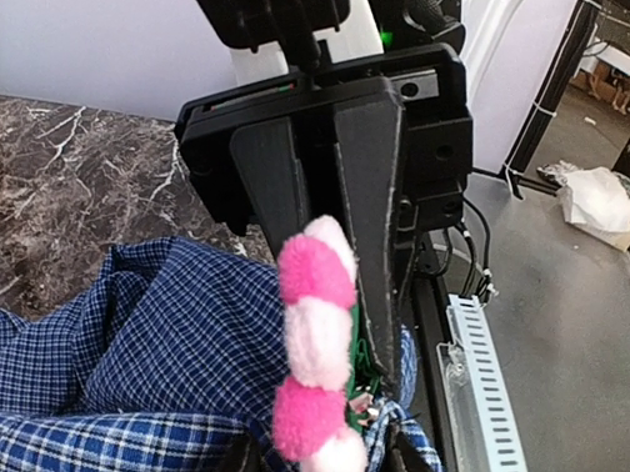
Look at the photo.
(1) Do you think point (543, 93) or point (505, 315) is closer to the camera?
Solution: point (505, 315)
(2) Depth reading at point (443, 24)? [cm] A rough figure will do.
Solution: 21
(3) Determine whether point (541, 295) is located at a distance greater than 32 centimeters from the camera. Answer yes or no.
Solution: yes
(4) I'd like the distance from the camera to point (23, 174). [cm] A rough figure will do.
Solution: 44
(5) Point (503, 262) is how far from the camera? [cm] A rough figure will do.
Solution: 52
